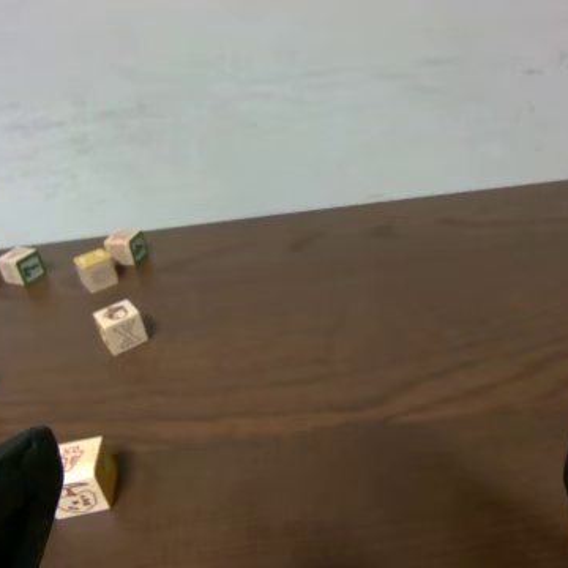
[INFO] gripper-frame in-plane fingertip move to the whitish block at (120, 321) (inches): left: 5.8 / down: 4.9
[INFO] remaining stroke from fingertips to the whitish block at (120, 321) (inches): 11.1
